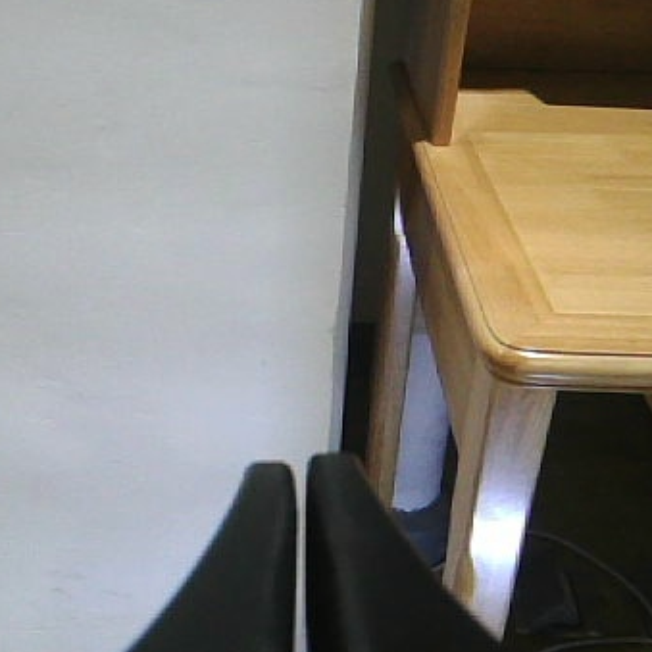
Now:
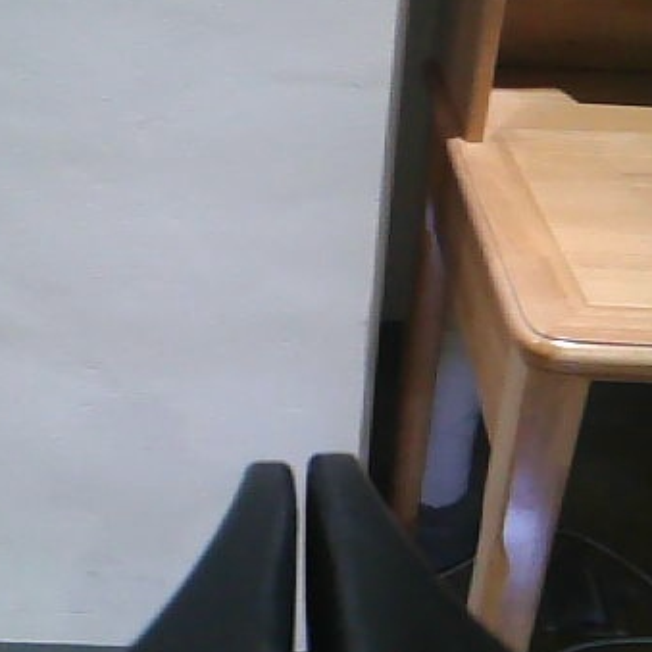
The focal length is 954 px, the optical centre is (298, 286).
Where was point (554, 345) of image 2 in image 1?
[520, 355]
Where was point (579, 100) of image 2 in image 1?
[547, 102]
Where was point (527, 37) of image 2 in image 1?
[495, 37]
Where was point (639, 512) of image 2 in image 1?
[611, 512]
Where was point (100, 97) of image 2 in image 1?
[57, 101]
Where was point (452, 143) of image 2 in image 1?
[419, 147]
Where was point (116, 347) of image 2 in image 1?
[78, 357]
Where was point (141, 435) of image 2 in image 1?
[105, 447]
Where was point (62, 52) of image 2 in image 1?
[16, 56]
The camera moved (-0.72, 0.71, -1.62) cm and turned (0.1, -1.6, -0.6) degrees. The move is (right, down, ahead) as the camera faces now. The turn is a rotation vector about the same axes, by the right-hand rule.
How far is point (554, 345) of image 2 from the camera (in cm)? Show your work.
Same point in image 1: (520, 355)
Lens distortion: small
With the camera's turn undone = (520, 355) rotated by (-0.1, 1.6, 0.6) degrees = (548, 360)
Shift in y = 360 - 345 = 15 px
Pixels from centre = 360 - 286 = 74 px
Depth = (focal length * move down - pixels from centre * move ahead) / shift = (954 * 0.71 - 74 * (-1.62)) / 15 = (677.34 - (-119.88)) / 15 = 797.22 / 15 = 53.1 cm
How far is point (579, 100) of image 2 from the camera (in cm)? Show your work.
Same point in image 1: (547, 102)
Lens distortion: small
With the camera's turn undone = (547, 102) rotated by (-0.1, 1.6, 0.6) degrees = (578, 105)
Shift in y = 105 - 100 = 5 px, too small to triangulate
Depth by eye: about 88.4 cm
